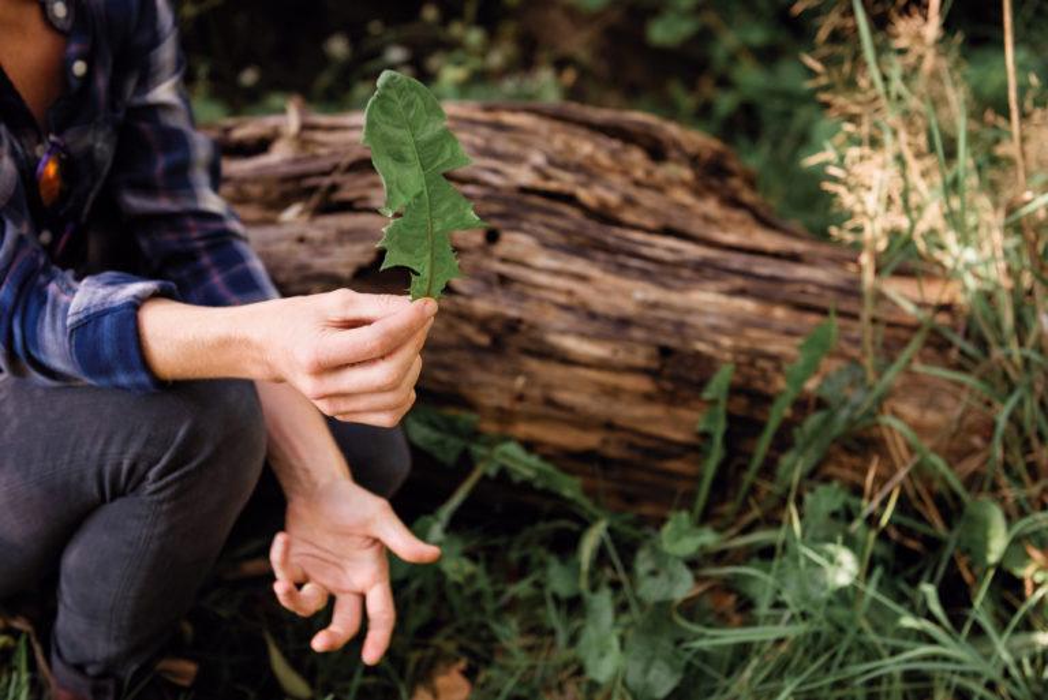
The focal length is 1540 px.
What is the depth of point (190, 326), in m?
1.659
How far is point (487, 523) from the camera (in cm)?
240.0
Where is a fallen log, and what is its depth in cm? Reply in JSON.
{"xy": [580, 279], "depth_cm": 228.6}
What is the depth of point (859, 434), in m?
2.255
